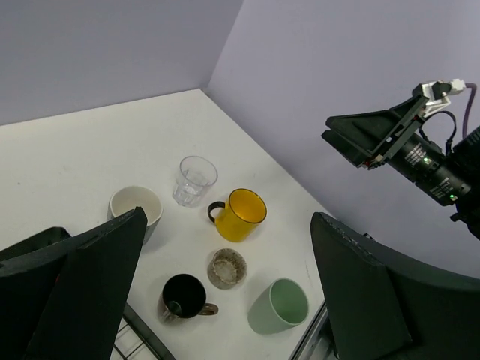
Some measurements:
How far left or right of the fingertips is the black mug (m)?
0.085 m left
If the end effector travels 0.2 m straight along where it's pointed, does it stop short of the black mug? Answer yes or no.
no
